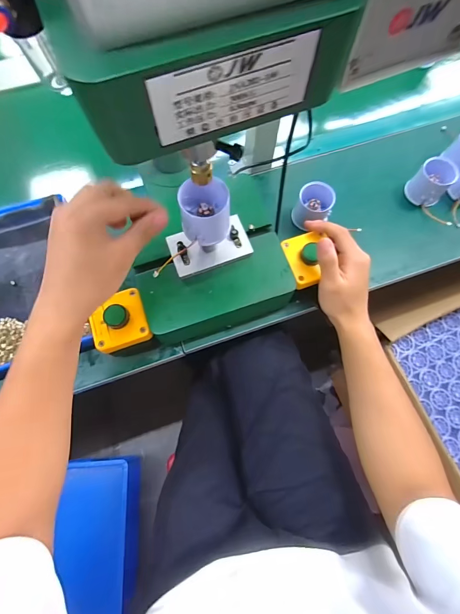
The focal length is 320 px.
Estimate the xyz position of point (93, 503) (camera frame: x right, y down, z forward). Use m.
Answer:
(-0.377, 0.541, 0.872)

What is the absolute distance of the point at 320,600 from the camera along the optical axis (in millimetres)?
364

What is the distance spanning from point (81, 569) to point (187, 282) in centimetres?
87.7

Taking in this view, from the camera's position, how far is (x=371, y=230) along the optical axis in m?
0.521

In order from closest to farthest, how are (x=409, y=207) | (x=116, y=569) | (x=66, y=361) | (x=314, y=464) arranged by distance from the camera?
(x=66, y=361) → (x=314, y=464) → (x=409, y=207) → (x=116, y=569)

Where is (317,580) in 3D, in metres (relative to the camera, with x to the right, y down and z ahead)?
(0.110, 0.344, 0.398)

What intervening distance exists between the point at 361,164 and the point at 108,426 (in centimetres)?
101.5

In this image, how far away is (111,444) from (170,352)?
0.768m

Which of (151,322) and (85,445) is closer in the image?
(151,322)

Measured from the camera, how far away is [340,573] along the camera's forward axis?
396 mm

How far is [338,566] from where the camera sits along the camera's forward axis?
0.407 meters

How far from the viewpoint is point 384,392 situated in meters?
0.401

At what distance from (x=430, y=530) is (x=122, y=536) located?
807 millimetres

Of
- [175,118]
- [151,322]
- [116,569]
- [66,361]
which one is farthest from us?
[116,569]

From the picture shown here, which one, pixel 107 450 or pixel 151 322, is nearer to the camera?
pixel 151 322

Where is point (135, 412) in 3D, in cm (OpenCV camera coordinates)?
(-31.7, 35.2, 105.8)

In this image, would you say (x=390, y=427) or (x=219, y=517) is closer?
(x=390, y=427)

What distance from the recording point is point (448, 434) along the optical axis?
32.37 inches

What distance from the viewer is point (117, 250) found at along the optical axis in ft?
0.906

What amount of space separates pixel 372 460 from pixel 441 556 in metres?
0.120

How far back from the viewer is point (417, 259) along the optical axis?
482 millimetres

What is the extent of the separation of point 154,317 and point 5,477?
0.206 meters

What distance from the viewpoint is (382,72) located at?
18.4 cm
